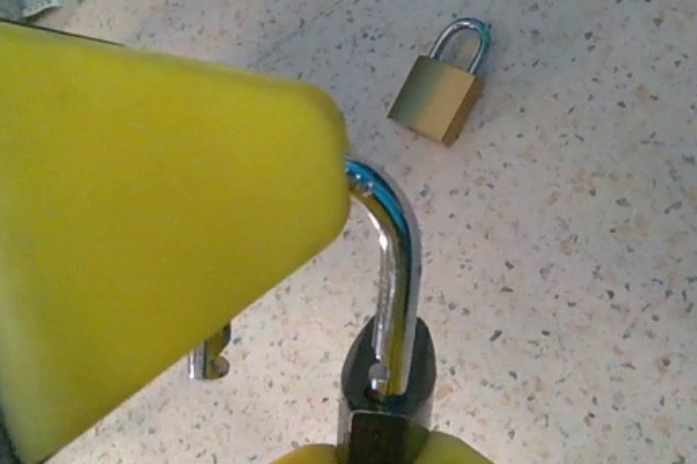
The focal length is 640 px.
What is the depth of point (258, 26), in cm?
27.3
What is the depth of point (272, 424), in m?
0.230
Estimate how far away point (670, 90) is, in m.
0.182
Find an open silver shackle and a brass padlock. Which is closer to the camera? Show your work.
Open silver shackle: pixel (403, 253), depth: about 7.5 cm
Brass padlock: pixel (435, 93), depth: about 21.0 cm
Compare the depths: 7.5 < 21.0
Closer: open silver shackle
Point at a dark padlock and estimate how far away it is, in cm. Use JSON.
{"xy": [388, 381], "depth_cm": 8.1}
